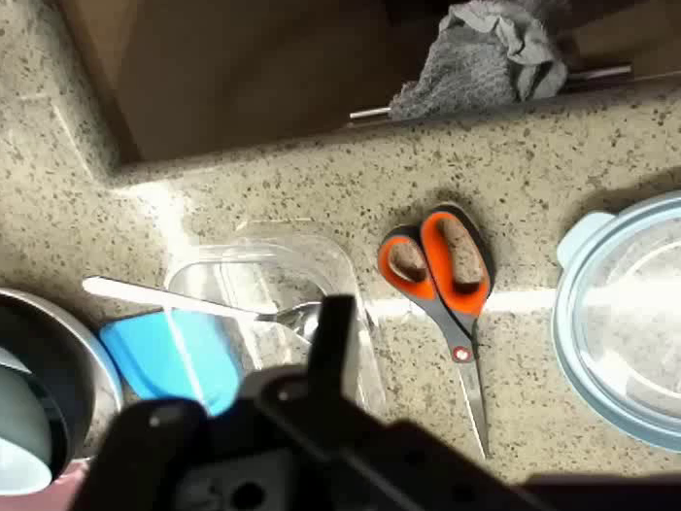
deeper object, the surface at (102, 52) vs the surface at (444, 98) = surface at (102, 52)
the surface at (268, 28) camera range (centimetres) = 86.4
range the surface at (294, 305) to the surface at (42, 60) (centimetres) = 24.2
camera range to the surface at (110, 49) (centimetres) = 58.5
